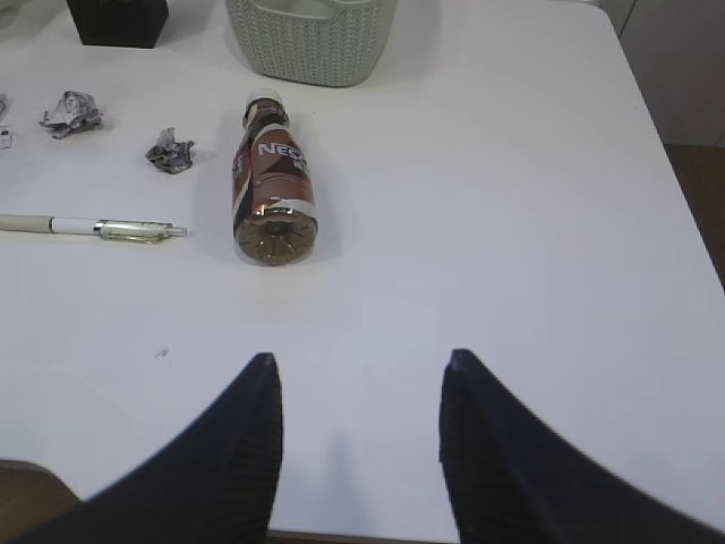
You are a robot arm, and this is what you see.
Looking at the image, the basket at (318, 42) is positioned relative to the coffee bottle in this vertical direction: up.
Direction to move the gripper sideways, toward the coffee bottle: left.
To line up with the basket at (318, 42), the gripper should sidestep left.
